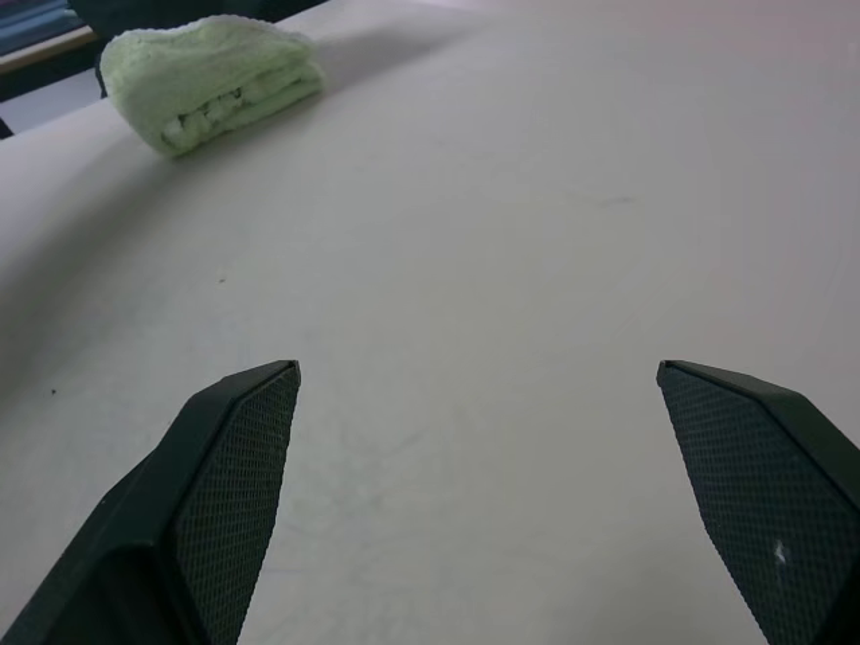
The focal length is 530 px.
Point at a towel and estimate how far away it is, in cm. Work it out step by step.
Pixel: (195, 81)
Edges: (117, 109), (286, 33)
Apparent span = sqrt((286 - 117)^2 + (109 - 33)^2) = 185 px
Actual span ≈ 14.3 cm
Depth = focal length * actual span / apparent span = 530 * 14.3 / 185 = 41.0 cm
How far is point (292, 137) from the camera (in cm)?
39.1
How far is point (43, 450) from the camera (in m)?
0.22
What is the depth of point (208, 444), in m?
0.07
